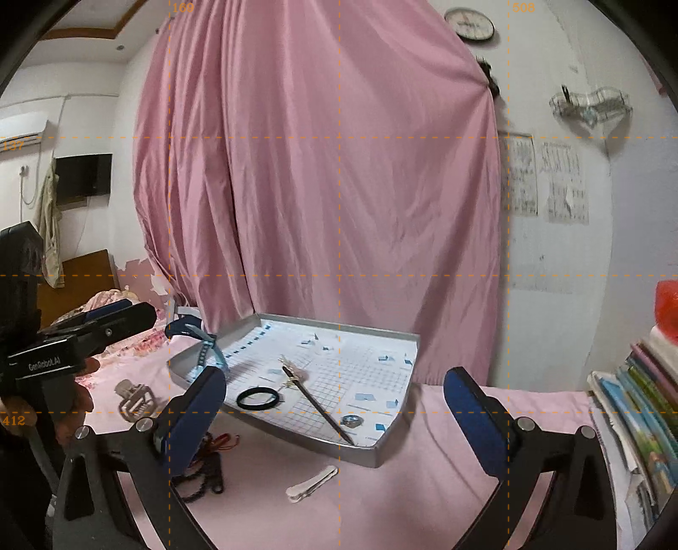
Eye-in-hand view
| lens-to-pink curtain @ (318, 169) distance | 0.824 m. |
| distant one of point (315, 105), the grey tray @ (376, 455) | Point (315, 105). |
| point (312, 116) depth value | 0.764 m. |
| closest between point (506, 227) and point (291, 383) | Point (291, 383). |
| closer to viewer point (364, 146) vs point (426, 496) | Point (426, 496). |
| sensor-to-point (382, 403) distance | 0.308 m. |
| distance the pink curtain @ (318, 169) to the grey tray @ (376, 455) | 0.854 m. |
